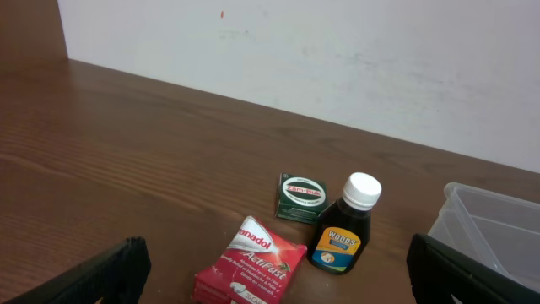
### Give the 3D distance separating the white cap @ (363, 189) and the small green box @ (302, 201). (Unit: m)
0.113 meters

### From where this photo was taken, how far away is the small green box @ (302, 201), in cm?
33.4 centimeters

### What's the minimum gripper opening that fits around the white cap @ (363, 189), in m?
0.029 meters

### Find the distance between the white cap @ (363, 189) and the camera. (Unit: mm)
232 millimeters

